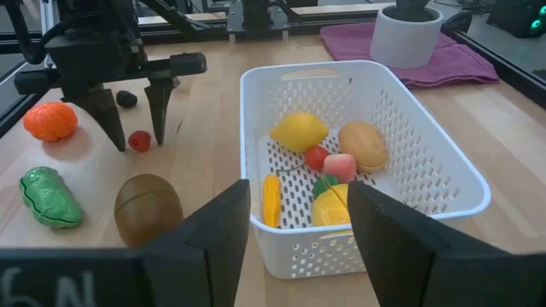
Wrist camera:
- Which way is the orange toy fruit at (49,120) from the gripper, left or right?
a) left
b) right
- a) left
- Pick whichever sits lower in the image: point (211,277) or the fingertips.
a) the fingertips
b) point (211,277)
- b) point (211,277)
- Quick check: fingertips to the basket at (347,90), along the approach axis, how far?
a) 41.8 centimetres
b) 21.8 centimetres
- b) 21.8 centimetres
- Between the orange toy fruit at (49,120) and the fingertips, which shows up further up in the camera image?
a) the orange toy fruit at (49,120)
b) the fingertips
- a) the orange toy fruit at (49,120)
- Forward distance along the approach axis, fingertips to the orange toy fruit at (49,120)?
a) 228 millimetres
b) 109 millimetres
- a) 228 millimetres
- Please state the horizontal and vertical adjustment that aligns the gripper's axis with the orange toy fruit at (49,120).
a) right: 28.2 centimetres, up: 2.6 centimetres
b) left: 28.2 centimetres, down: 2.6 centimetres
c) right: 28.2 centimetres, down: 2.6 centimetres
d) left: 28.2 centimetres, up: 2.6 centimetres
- b) left: 28.2 centimetres, down: 2.6 centimetres
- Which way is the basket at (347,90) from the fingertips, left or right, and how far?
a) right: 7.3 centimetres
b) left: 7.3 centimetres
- a) right: 7.3 centimetres
